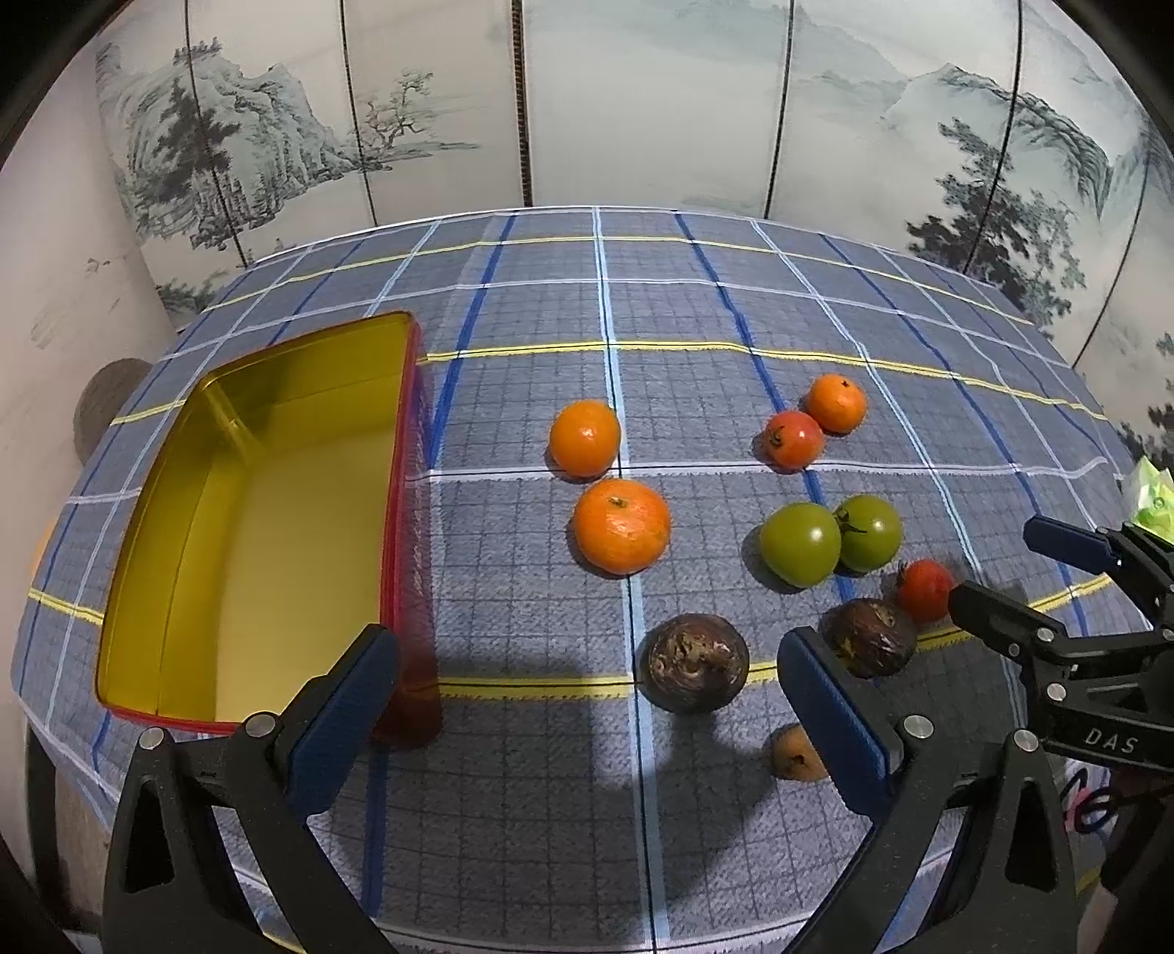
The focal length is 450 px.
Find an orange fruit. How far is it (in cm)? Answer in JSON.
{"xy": [621, 521], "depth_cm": 17.6}
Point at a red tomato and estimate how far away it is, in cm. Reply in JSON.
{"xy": [792, 439], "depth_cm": 21.3}
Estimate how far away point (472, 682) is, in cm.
16.5
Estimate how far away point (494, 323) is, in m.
0.32
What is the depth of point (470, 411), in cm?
26.0
